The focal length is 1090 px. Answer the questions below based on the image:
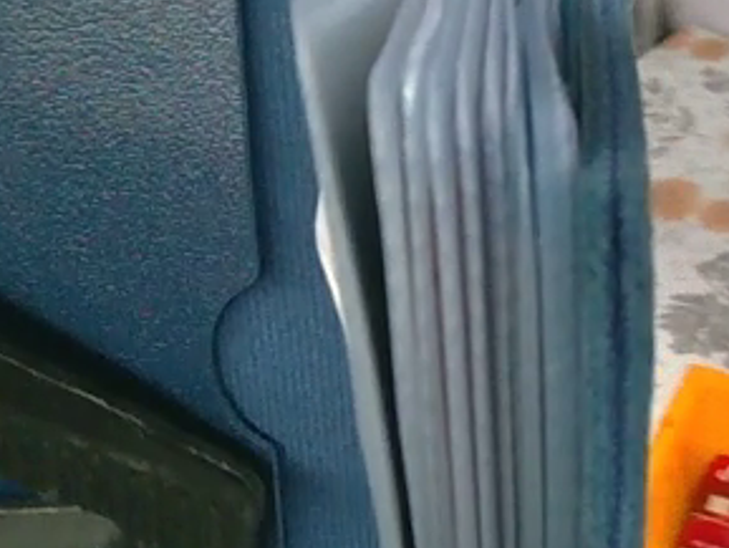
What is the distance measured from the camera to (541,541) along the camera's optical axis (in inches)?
2.35

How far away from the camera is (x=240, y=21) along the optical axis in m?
0.105

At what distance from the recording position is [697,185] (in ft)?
2.217

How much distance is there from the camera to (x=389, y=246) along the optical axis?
55mm

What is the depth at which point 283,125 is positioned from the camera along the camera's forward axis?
107mm

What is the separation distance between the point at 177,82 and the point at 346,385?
0.036m

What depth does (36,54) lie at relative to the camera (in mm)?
110

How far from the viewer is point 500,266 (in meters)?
0.054

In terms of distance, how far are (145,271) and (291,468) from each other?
28mm

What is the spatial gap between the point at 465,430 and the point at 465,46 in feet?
0.066

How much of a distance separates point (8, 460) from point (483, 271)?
0.082m

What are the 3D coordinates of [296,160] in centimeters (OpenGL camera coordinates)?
(-0.6, 1.1, -10.8)

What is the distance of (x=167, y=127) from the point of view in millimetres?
110

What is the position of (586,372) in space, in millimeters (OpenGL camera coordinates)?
(12, -5, -56)

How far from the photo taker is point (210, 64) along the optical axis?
10.7cm

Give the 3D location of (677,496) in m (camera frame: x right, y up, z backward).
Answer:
(0.143, -0.101, -0.478)

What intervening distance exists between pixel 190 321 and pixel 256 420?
0.045 feet
